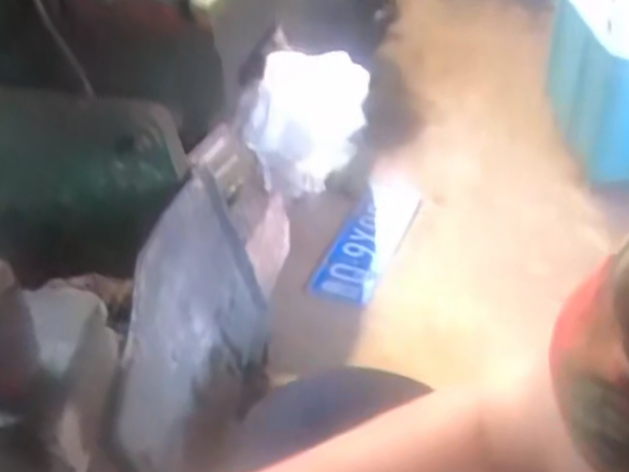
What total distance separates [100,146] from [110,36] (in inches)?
7.34

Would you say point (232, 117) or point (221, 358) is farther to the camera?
point (232, 117)

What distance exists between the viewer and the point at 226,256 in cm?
146.1

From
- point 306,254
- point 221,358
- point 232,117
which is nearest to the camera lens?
point 221,358

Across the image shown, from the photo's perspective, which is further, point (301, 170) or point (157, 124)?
point (301, 170)

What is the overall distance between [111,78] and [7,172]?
1.038 ft

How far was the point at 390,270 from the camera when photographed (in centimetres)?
162.3

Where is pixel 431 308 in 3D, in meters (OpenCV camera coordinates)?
(0.237, 0.145, 1.599)

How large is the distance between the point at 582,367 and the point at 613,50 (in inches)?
53.01

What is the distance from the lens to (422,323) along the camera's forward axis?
5.223 ft

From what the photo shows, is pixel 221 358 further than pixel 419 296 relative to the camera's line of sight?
No

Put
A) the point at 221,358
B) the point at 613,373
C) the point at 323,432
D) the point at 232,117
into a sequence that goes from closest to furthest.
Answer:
1. the point at 613,373
2. the point at 323,432
3. the point at 221,358
4. the point at 232,117

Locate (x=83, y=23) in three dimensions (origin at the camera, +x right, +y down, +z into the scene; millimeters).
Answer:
(-395, -362, 1364)

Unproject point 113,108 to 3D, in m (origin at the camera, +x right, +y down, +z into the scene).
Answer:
(-0.325, -0.206, 1.293)

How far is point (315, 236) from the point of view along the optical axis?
5.681 feet

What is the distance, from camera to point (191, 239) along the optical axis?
1350 mm

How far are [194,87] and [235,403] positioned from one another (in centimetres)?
57.7

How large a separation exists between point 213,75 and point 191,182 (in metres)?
0.230

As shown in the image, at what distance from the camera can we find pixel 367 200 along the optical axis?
5.659ft

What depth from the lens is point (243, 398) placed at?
139.4cm

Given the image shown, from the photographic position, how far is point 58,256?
1664 millimetres

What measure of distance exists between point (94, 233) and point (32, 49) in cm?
36.1

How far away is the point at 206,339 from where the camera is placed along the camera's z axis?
4.462ft
